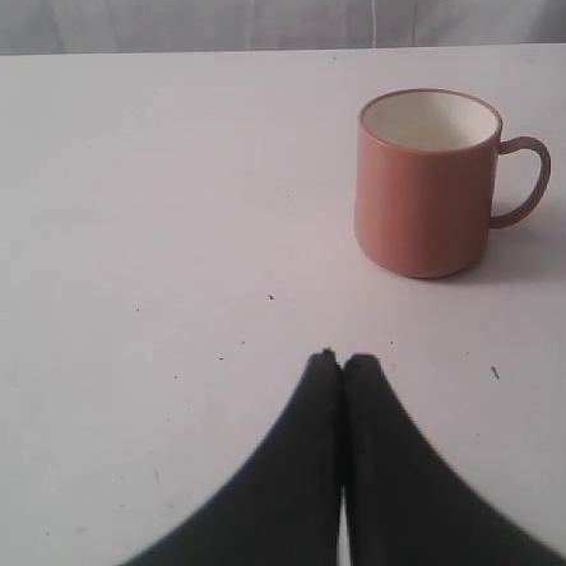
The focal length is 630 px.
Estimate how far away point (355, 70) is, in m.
0.642
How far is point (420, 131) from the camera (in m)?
0.394
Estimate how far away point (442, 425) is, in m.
0.294
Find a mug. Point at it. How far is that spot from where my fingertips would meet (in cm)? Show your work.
Where the fingertips would meet: pixel (343, 398), depth ≈ 12.0 cm
Mug: pixel (417, 209), depth ≈ 34.6 cm
Ahead = object depth - fingertip depth = 34.6 - 12.0 = 22.6 cm
Right of the fingertips ≈ 4.4 cm
Down from the fingertips ≈ -4.4 cm
Total distance = sqrt(ahead^2 + right^2 + down^2) = sqrt(22.6^2 + 4.4^2 + (-4.4)^2) = 23.4 cm
